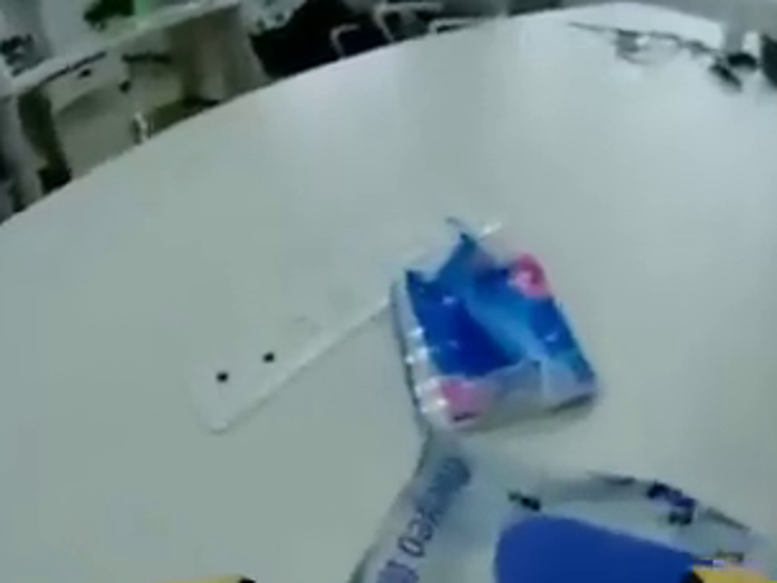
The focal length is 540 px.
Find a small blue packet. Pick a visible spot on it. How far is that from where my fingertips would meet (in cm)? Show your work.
Where the fingertips would meet: pixel (437, 560), depth ≈ 12.4 cm
Small blue packet: pixel (489, 346), depth ≈ 30.6 cm
Forward = object depth - fingertip depth = 30.6 - 12.4 = 18.2 cm
Right of the fingertips ≈ 2.6 cm
Down from the fingertips ≈ -5.3 cm
Distance = √(forward² + right² + down²) = √(18.2² + 2.6² + (-5.3)²) = 19.1 cm
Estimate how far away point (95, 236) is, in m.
0.493
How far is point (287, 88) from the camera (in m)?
0.803
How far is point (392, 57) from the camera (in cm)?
90.2
